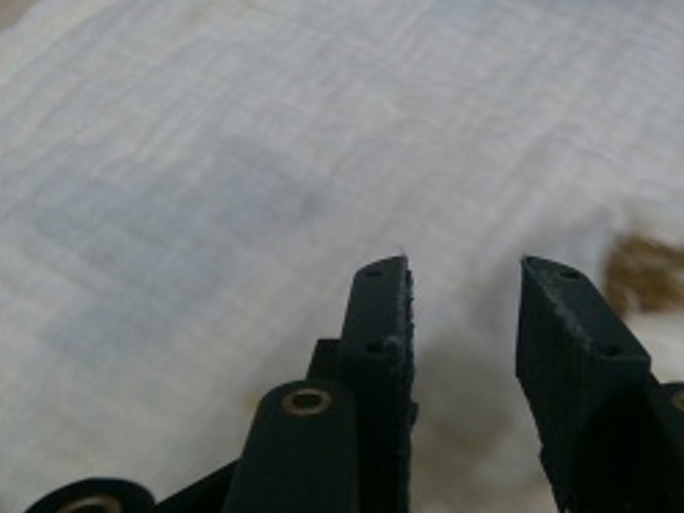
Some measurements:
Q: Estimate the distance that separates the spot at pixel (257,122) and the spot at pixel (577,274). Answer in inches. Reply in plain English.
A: The distance separating the spot at pixel (257,122) and the spot at pixel (577,274) is roughly 4.6 in.
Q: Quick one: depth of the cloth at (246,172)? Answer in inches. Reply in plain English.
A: The cloth at (246,172) is at a depth of 7.0 in.
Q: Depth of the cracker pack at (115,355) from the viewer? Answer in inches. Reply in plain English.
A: This image doesn't seem to have a cracker pack in it.
